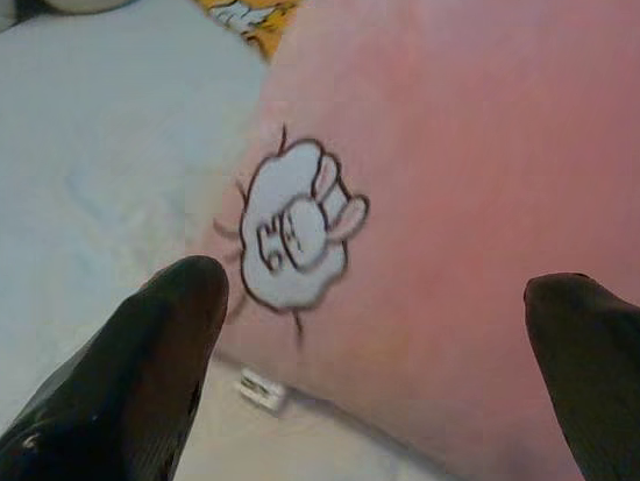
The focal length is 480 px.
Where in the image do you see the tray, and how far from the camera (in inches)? Not found
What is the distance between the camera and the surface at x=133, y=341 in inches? 2.7
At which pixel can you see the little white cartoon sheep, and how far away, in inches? x=293, y=226, 8.8 in
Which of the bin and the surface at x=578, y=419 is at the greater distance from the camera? Not visible
